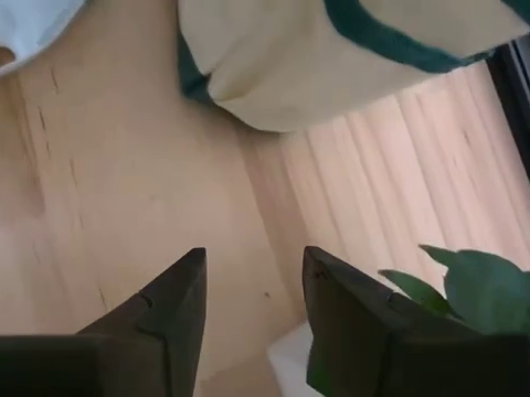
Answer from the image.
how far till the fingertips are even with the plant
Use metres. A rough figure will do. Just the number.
0.03

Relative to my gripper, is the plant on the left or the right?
right

